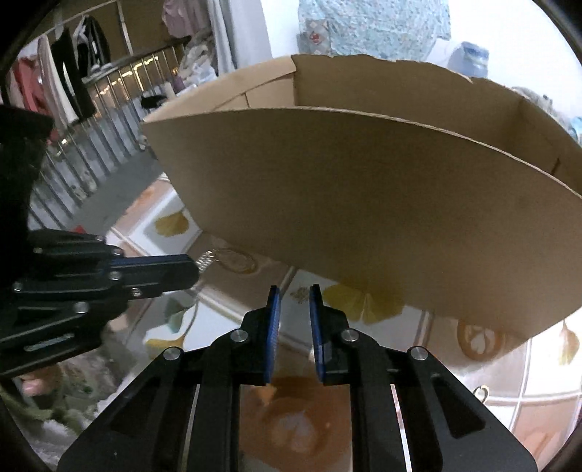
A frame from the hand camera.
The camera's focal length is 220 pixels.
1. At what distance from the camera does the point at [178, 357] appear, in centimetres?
It's 6.2 centimetres away.
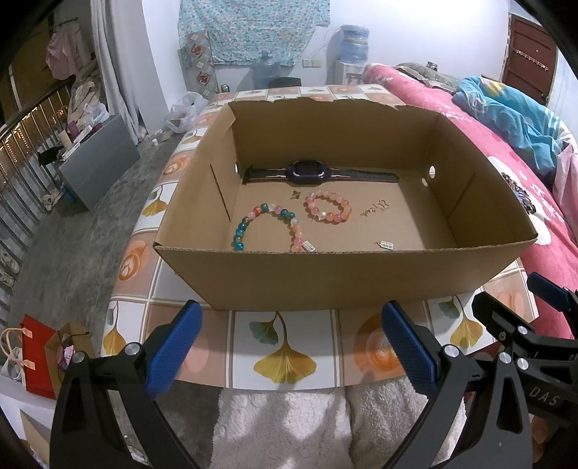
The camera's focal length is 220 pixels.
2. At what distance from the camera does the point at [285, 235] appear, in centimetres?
It's 25.1 centimetres away.
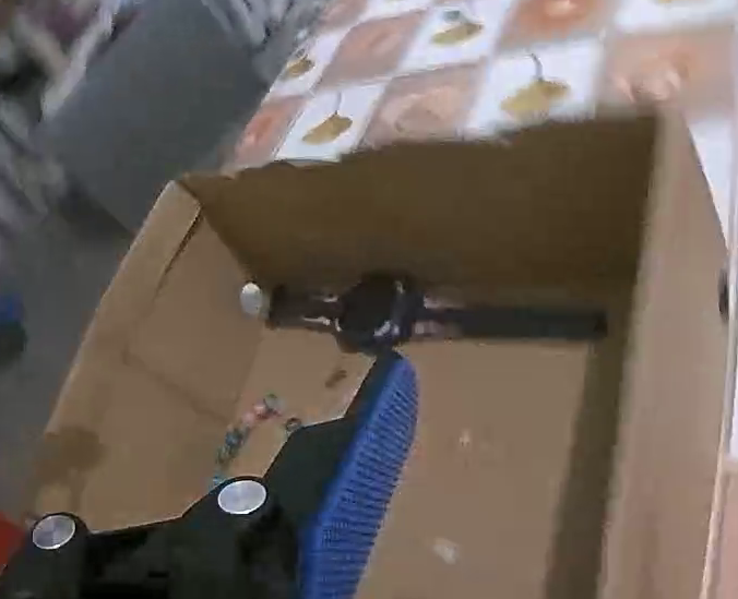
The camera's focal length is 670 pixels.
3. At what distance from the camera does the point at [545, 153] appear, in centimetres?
It's 25.6 centimetres away.
